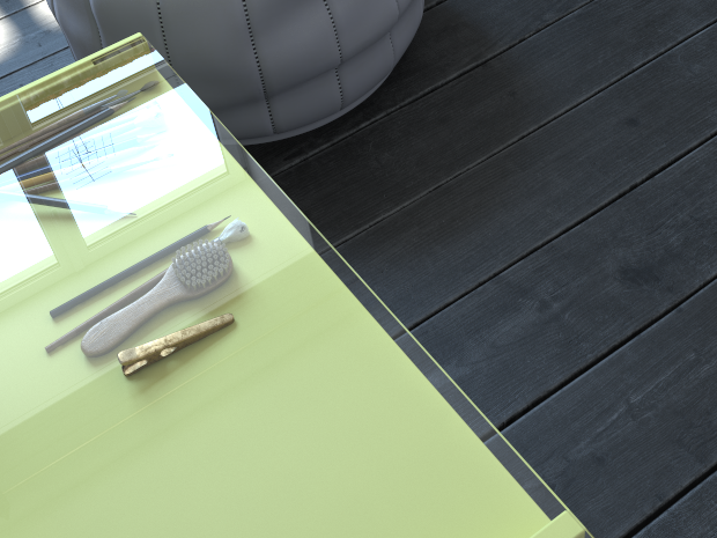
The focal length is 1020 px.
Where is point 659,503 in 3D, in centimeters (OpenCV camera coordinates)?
(32, 24, 113)

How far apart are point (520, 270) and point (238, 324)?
9.52m

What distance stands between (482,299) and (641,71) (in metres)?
0.50

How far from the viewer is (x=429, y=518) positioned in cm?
1037

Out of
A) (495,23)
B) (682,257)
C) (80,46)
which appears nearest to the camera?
(682,257)

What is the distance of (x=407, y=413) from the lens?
10488 millimetres

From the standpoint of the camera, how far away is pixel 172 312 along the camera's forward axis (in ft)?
35.4

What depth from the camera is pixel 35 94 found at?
10.3 meters

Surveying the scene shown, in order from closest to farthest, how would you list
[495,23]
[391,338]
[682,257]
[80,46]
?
[682,257], [80,46], [495,23], [391,338]

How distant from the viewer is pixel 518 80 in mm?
1582

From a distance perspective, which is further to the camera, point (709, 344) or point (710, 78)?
point (710, 78)

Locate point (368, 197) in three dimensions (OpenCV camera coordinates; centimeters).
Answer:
(1, -10, 146)

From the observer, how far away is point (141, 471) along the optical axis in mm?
10747

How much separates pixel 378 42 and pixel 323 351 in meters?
9.24

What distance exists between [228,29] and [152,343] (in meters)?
9.74

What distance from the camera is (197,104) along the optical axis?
10.4 meters

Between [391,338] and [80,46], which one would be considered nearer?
[80,46]

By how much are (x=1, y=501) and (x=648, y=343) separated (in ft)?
34.1

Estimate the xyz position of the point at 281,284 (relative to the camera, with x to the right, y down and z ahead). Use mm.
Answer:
(-796, 146, 10657)

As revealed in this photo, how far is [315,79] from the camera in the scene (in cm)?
146

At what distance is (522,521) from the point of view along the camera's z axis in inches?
398

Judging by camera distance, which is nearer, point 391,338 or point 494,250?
point 494,250

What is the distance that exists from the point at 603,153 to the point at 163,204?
374 inches
